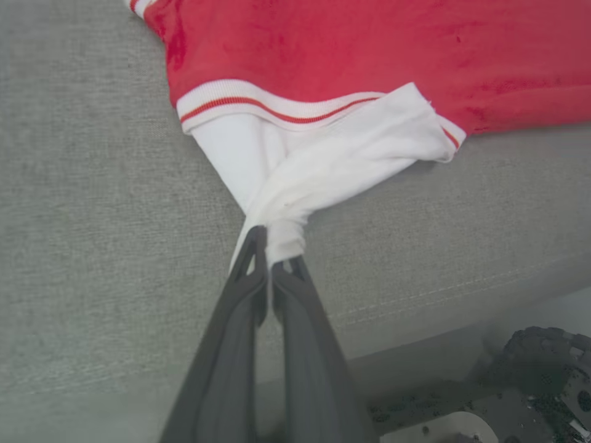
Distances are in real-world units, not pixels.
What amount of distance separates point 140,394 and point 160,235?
83mm

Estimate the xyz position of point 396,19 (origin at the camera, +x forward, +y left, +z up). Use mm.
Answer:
(195, -68, 135)

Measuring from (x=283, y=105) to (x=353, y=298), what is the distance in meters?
0.12

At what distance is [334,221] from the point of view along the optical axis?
0.18 meters

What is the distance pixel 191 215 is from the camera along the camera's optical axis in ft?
0.51

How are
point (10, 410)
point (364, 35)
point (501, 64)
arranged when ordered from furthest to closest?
point (501, 64) > point (364, 35) > point (10, 410)

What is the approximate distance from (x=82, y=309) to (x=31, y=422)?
0.210 feet

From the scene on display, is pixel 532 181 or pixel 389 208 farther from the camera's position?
pixel 532 181

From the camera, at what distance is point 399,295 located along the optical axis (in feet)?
0.63

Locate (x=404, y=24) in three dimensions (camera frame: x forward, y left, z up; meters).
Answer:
(0.196, -0.073, 0.132)

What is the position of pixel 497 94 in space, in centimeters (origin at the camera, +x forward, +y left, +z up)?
(20.3, -13.8, 8.7)

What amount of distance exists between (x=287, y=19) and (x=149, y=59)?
83 mm

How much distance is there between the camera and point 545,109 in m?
0.21

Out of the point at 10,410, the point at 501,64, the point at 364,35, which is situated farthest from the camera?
the point at 501,64

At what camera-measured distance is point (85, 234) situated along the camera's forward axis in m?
0.14

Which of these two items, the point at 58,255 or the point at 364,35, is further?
the point at 364,35

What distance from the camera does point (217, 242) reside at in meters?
0.16

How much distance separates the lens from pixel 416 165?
0.638 ft

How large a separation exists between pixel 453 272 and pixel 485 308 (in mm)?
42

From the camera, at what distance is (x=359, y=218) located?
18.4cm

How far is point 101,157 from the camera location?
147mm

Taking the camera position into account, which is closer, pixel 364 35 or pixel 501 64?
pixel 364 35

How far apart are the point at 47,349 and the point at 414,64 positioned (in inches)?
10.36
